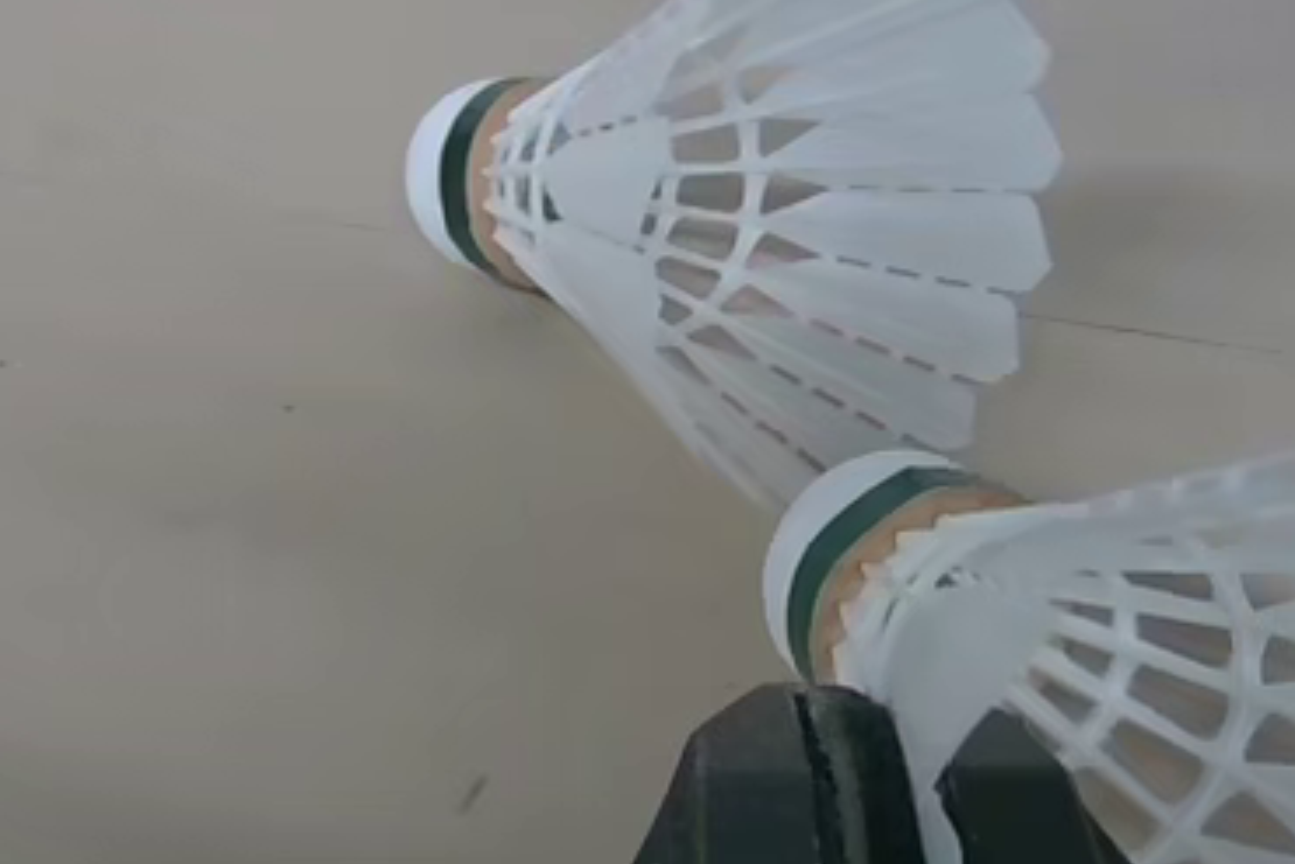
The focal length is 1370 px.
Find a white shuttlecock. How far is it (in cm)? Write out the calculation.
Location: (775, 204)
Edge pixels: (594, 335), (1042, 75)
Size in the image = sqrt((1042 - 594)**2 + (335 - 75)**2) = 518 px
Physical size ~ 6.1 cm
Depth = focal length * physical size / size in the image = 1370 * 6.1 / 518 = 16.1 cm
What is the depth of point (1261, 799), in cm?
10.6
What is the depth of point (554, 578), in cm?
15.8
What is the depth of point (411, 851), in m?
0.132
